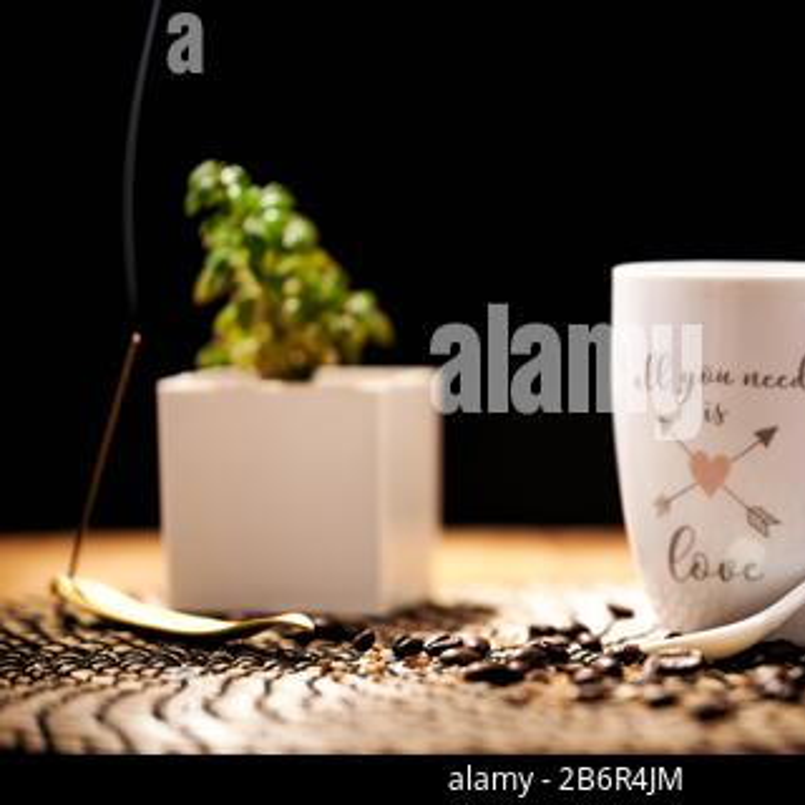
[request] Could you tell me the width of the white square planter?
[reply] 7.3 centimeters
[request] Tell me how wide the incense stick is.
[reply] 0.4 centimeters
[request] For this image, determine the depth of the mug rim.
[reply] 82.8 centimeters
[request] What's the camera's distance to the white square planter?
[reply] 84.9 centimeters
